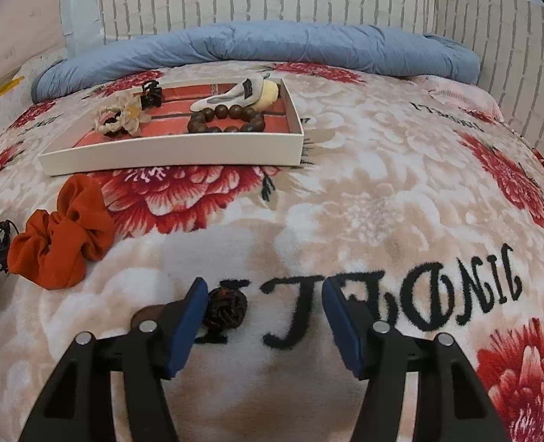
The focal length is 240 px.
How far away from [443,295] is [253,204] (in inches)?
6.38

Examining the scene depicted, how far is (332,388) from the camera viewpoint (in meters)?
0.094

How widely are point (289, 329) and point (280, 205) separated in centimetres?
10.1

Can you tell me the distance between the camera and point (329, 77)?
49.9cm

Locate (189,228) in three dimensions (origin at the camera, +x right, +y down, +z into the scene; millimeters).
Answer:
(-61, 5, 167)

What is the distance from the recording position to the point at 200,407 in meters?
0.083

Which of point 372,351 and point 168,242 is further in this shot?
point 168,242

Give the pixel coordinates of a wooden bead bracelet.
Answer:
(225, 120)

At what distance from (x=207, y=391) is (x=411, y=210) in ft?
0.659

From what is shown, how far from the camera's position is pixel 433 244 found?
0.155 meters

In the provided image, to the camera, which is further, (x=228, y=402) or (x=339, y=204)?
(x=339, y=204)

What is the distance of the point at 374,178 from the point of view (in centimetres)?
21.3

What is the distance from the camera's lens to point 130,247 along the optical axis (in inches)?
5.89

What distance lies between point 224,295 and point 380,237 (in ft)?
0.392

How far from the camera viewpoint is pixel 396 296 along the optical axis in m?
0.131

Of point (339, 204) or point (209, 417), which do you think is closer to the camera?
point (209, 417)

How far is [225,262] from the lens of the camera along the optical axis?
0.490 ft

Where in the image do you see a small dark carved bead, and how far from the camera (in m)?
(225,307), 0.111 m

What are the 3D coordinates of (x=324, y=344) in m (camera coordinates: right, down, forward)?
(0.029, 0.066, 0.112)
